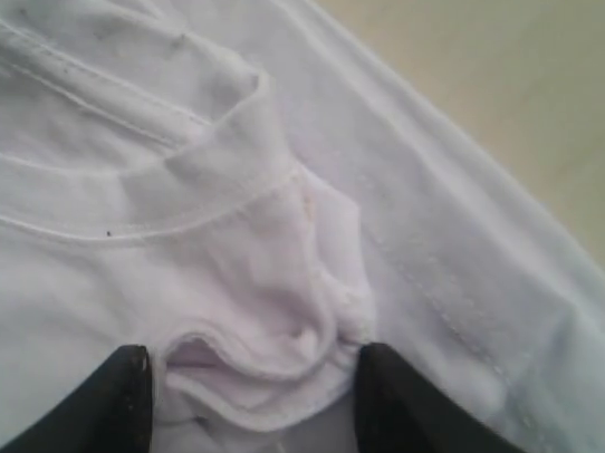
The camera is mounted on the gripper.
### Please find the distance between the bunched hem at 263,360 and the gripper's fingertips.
Around 7 millimeters, I'd say.

